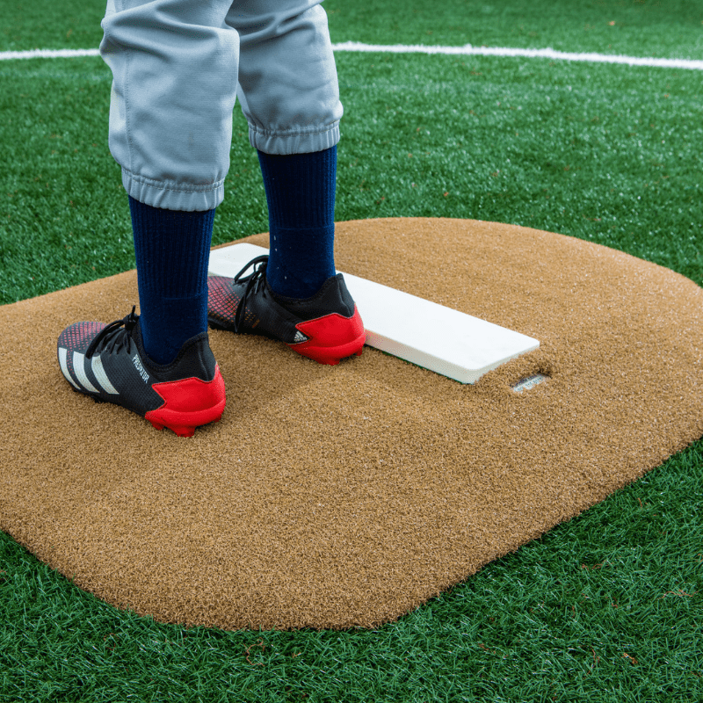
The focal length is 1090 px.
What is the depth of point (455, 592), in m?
1.281
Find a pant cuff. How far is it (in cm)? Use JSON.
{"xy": [173, 193], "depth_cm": 134.2}
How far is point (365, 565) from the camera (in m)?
1.297
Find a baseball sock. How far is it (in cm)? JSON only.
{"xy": [171, 276], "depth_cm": 140.8}
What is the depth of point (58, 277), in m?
2.062
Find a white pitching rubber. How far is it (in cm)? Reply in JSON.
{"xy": [411, 325], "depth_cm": 169.8}
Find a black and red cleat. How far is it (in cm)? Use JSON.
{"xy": [141, 376], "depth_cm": 150.0}
